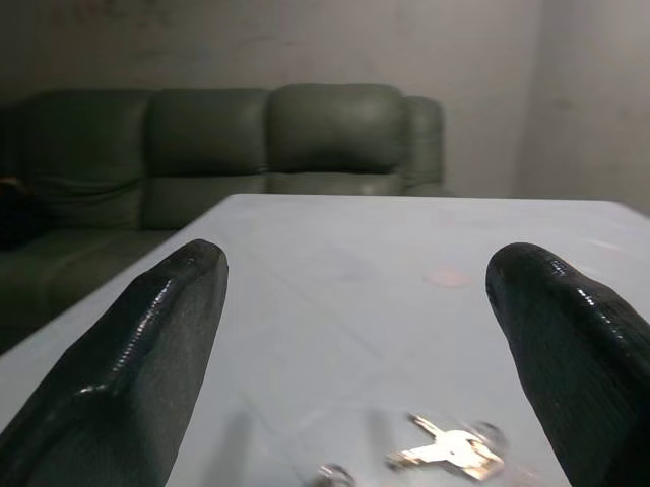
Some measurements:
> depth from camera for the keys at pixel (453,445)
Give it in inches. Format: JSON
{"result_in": 9.1}
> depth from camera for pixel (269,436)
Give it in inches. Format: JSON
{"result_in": 9.4}
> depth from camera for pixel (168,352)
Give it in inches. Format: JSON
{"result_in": 2.6}
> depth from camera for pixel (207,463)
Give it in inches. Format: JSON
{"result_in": 8.8}
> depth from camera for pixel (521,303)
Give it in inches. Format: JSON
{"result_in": 3.4}
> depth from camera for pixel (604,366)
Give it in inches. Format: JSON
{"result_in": 2.5}
